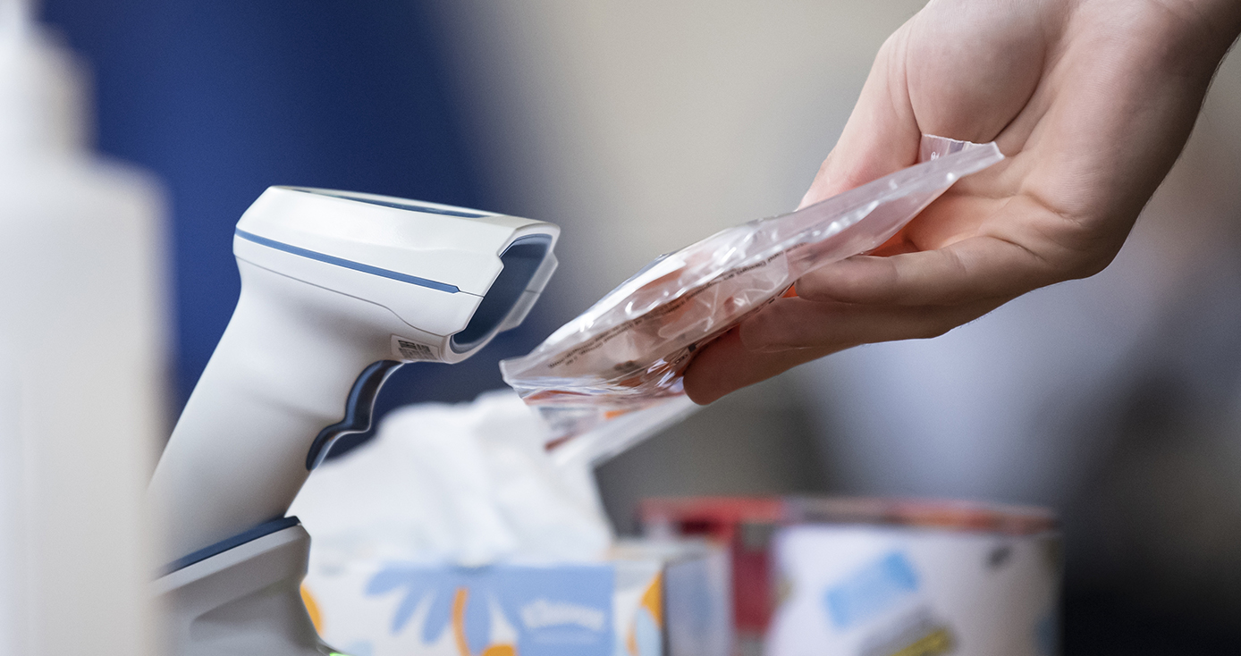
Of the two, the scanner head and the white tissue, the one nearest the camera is the scanner head.
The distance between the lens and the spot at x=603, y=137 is 67.8 centimeters.
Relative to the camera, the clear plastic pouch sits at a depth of 30.1 centimeters.
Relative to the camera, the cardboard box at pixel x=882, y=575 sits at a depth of 44.7 centimeters.
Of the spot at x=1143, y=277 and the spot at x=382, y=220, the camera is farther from the spot at x=1143, y=277.
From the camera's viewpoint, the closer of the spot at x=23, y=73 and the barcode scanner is the spot at x=23, y=73.
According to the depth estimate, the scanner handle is 32.3 centimeters from the camera.
